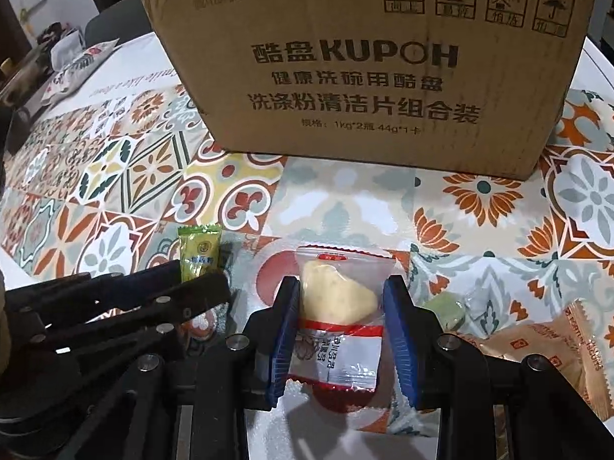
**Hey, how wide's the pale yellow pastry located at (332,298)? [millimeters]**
19 millimeters or so.

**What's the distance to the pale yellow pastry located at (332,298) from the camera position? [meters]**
It's 0.11 meters away.

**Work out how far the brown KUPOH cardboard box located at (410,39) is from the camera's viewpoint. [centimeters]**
It's about 12 centimeters away.

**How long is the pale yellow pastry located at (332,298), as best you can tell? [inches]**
I make the pale yellow pastry located at (332,298) about 1 inch.

